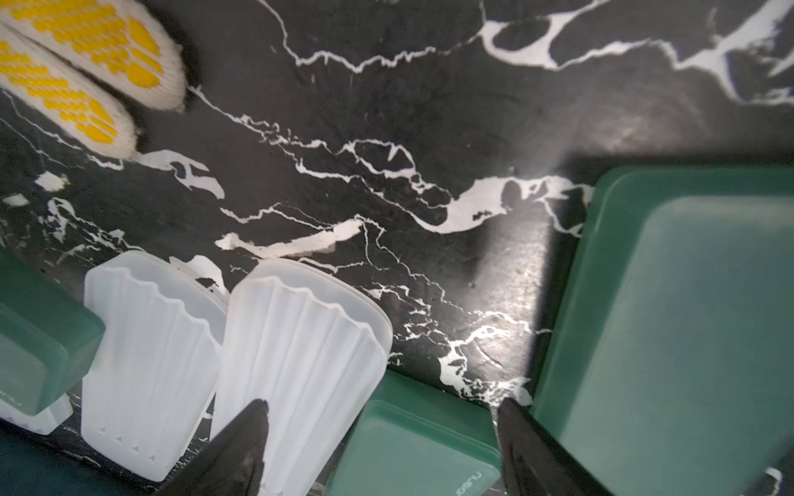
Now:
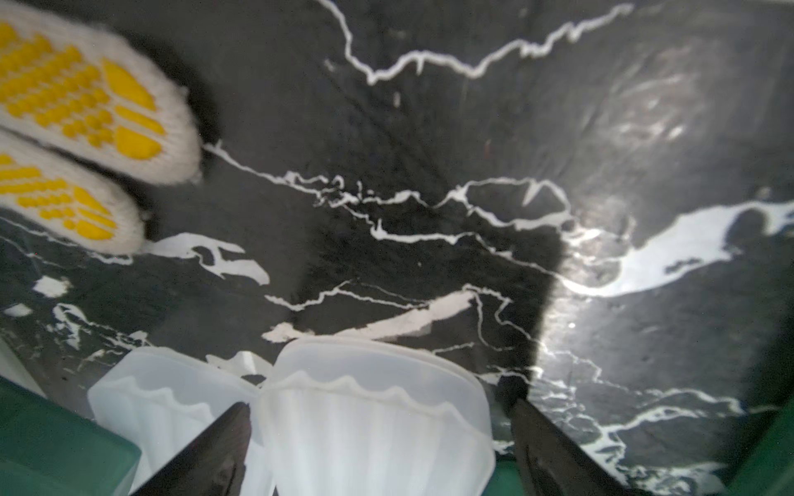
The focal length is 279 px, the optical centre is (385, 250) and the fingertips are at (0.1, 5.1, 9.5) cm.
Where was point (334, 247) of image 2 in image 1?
[271, 175]
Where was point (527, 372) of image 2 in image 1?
[399, 290]
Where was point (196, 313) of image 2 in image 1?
[166, 217]
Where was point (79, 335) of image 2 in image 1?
[65, 228]
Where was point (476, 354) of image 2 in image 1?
[365, 271]
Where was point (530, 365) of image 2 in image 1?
[400, 284]
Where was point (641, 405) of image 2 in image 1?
[472, 323]
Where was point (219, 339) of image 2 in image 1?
[181, 243]
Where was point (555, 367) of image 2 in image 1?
[416, 287]
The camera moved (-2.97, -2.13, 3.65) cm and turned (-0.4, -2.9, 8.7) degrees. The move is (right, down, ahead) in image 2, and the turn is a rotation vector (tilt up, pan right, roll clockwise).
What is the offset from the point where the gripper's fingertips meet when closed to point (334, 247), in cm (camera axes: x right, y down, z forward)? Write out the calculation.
Same point in image 1: (271, 175)
Lens distortion: small
With the camera's turn undone = (271, 175) rotated by (0.4, 2.9, -8.7) degrees = (277, 191)
Parallax in x = 277 - 334 = -57 px
Pixels from centre = 277 - 385 = -108 px
Depth = (focal length * move right - pixels from centre * move ahead) / parallax = (279 * (-2.97) - (-108) * 3.65) / (-57) = (-828.63 - (-394.2)) / (-57) = -434.43 / (-57) = 7.6 cm
Right of the camera = (x - centre x) * depth / focal length = (334 - 385) * 7.6 / 279 = -1.4 cm
Down from the camera = (y - centre y) * depth / focal length = (247 - 250) * 7.6 / 279 = -0.1 cm
From the fingertips = (right, down, depth) - fingertips = (-1.4, -0.1, 7.6) - (0.1, 5.1, 9.5) = (-1.5, -5.2, -1.9) cm
Between the fingers? no
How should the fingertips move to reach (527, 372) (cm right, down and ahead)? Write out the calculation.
Same point in image 1: (399, 290)
Lens distortion: small
With the camera's turn undone = (399, 290) rotated by (0.4, 2.9, -8.7) degrees = (419, 285)
Parallax in x = 419 - 527 = -108 px
Pixels from centre = 419 - 385 = 34 px
Depth = (focal length * move right - pixels from centre * move ahead) / parallax = (279 * (-2.97) - 34 * 3.65) / (-108) = (-828.63 - 124.1) / (-108) = -952.73 / (-108) = 8.8 cm
Right of the camera ≈ 4.5 cm
Down from the camera ≈ 3.6 cm
From the fingertips = (right, down, depth) - fingertips = (4.5, 3.6, 8.8) - (0.1, 5.1, 9.5) = (4.4, -1.5, -0.7) cm
Between the fingers? maybe
